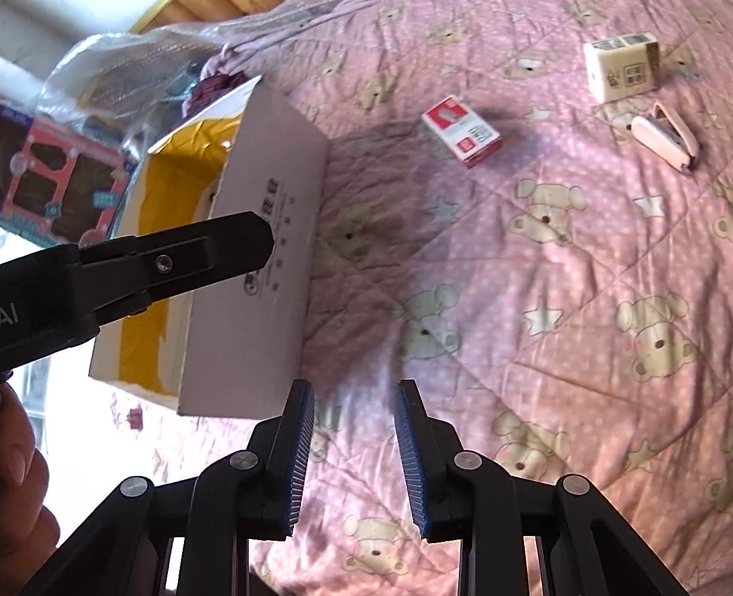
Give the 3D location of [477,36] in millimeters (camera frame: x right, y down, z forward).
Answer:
(136, -308, 339)

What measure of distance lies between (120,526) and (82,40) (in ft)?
3.069

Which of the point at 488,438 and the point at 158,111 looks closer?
the point at 488,438

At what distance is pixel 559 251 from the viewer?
0.244m

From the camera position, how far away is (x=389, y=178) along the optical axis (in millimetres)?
340

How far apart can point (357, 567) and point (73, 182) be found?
94.5 cm

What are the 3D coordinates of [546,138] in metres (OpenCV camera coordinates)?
(0.157, -0.137, 0.269)

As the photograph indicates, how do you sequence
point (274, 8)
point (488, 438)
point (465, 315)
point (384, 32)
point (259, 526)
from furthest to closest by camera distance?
point (274, 8) > point (384, 32) > point (465, 315) > point (488, 438) > point (259, 526)

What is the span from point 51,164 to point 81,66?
0.817 feet

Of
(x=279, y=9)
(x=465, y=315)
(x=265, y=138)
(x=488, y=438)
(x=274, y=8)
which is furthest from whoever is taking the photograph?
(x=274, y=8)

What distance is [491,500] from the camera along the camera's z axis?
6.6cm

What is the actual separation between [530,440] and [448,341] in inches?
3.79

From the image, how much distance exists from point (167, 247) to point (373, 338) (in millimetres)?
226

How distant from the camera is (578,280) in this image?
231 millimetres

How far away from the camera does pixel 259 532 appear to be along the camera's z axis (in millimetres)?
66

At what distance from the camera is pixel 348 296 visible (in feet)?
1.068

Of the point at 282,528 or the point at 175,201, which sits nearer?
the point at 282,528

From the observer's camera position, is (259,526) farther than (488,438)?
No

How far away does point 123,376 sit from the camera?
0.365 m

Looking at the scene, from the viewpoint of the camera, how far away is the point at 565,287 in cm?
23.5

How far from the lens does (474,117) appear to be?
27.2 cm

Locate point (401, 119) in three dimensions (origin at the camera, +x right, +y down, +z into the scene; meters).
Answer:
(0.039, -0.188, 0.355)
